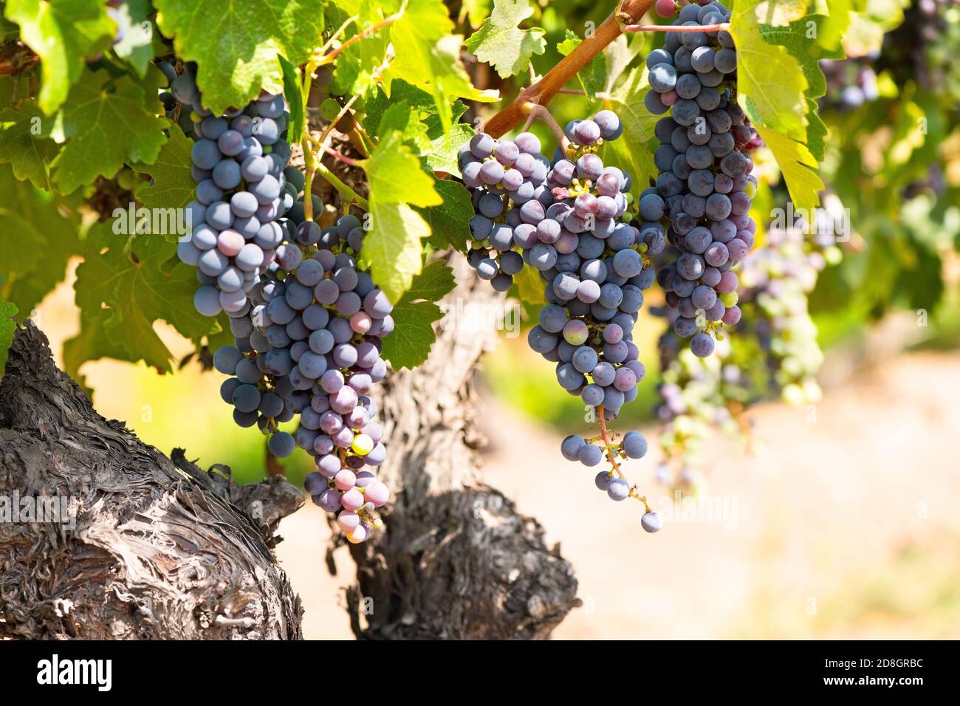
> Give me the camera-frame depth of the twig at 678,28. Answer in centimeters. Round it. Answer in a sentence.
The camera is separated from the twig at 678,28 by 78 cm.
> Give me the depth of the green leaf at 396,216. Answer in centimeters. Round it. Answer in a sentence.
The z-distance from the camera to the green leaf at 396,216 is 74 cm.
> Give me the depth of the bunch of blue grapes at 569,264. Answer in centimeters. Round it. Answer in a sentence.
The distance between the lens and the bunch of blue grapes at 569,264 is 79 cm.
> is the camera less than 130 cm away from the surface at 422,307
Yep.
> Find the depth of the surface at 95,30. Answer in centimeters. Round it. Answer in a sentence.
The distance from the camera to the surface at 95,30 is 70 cm.
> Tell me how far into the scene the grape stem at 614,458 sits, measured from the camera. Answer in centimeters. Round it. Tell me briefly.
The depth of the grape stem at 614,458 is 78 cm.
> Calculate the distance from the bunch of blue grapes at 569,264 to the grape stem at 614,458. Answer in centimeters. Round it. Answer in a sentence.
The estimated distance from the grape stem at 614,458 to the bunch of blue grapes at 569,264 is 11 cm.
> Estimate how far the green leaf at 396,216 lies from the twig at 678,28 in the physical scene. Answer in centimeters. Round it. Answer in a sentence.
A straight line from the twig at 678,28 to the green leaf at 396,216 would be 18 cm long.
